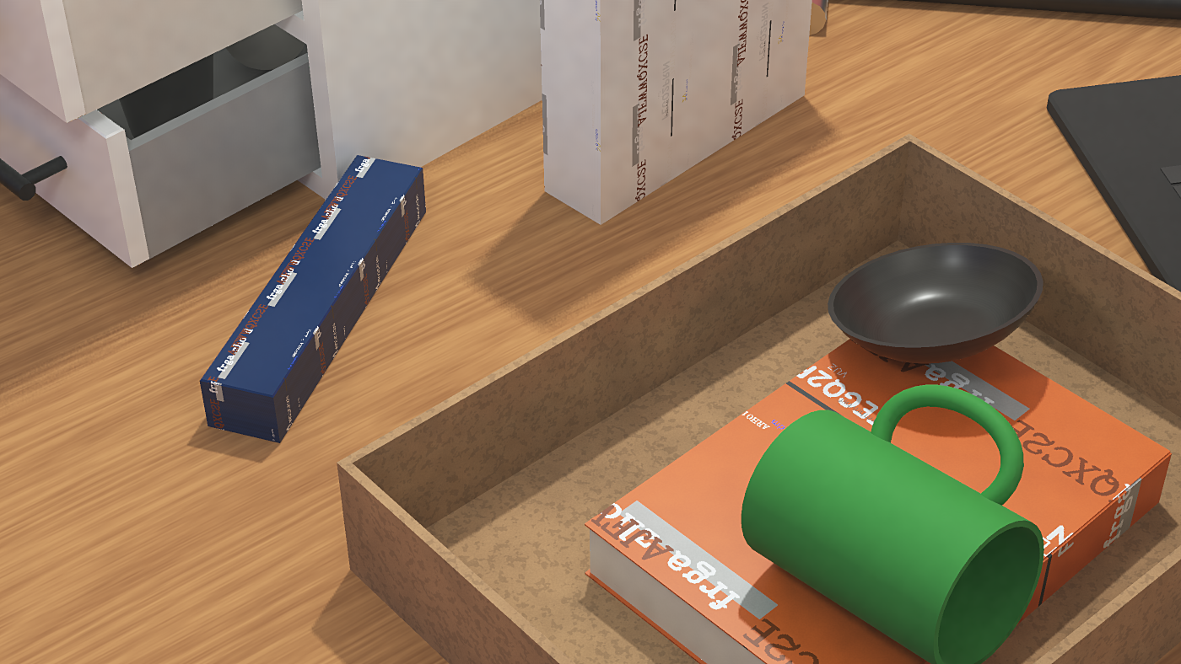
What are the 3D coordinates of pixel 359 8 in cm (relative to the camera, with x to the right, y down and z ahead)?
(-13.1, -18.5, 114.3)

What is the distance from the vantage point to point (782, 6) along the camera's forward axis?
1.235m

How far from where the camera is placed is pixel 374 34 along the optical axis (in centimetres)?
116.2

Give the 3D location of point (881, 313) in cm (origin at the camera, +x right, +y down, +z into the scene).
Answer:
(15.6, -1.0, 107.6)

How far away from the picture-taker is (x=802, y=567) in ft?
2.934

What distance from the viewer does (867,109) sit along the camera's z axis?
1293mm

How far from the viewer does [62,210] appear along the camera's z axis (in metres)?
1.183

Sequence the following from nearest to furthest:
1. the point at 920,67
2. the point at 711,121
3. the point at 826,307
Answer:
the point at 826,307
the point at 711,121
the point at 920,67

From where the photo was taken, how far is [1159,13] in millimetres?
1359

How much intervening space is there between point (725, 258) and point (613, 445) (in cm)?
11.7

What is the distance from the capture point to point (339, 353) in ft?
3.667

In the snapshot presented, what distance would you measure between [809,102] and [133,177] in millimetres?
440

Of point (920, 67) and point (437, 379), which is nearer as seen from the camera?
point (437, 379)

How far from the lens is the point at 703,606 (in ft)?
3.040

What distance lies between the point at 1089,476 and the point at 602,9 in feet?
1.193

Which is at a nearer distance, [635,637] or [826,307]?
[635,637]

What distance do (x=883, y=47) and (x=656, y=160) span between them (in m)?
0.223
